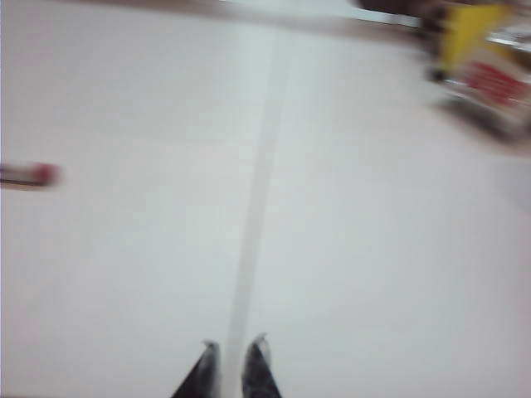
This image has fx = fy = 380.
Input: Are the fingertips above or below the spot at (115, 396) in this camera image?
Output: above
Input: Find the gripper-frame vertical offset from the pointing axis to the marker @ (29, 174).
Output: down: 48 mm
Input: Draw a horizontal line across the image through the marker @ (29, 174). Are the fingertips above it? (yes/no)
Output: no
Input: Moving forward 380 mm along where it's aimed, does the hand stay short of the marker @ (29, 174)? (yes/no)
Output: no
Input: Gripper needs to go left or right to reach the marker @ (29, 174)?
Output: left
